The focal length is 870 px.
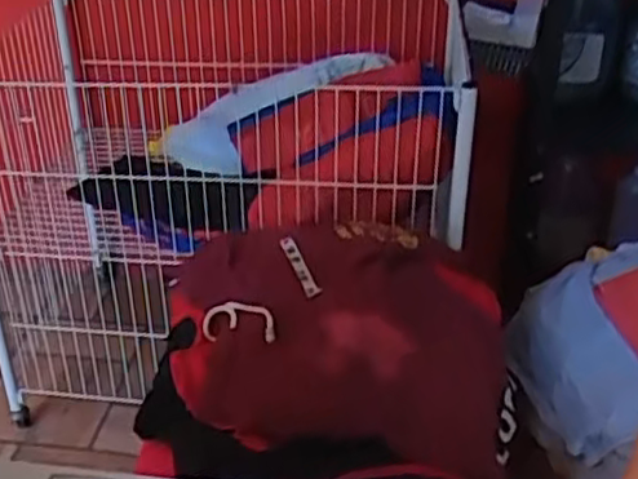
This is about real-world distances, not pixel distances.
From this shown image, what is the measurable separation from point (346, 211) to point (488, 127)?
0.850ft

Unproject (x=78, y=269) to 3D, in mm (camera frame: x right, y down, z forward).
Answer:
(-550, 67, 1949)

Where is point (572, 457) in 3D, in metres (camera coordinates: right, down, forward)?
(0.354, 0.307, 1.263)

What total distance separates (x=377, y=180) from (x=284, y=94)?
35.3cm

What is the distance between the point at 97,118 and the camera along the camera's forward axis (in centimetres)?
176.7

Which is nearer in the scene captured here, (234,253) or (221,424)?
(221,424)

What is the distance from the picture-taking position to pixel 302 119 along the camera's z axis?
5.134ft

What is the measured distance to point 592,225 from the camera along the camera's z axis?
6.089 ft

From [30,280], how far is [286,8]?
814 millimetres

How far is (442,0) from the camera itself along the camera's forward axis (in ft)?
6.076

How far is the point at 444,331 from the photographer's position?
4.042 feet

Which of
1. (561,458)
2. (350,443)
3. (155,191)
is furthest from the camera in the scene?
(155,191)

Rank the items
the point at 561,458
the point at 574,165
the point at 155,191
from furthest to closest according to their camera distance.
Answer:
the point at 574,165 > the point at 155,191 > the point at 561,458

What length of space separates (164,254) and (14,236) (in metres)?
0.303

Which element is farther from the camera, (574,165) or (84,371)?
(84,371)

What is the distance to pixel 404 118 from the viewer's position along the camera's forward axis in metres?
1.369

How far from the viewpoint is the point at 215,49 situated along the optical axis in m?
1.931

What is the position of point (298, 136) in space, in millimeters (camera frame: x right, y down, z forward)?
(-37, -185, 1572)

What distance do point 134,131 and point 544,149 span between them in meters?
0.889

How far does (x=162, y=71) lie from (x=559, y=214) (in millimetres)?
873

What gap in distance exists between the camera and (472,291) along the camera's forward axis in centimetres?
138.2

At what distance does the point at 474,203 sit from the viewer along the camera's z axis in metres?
1.482
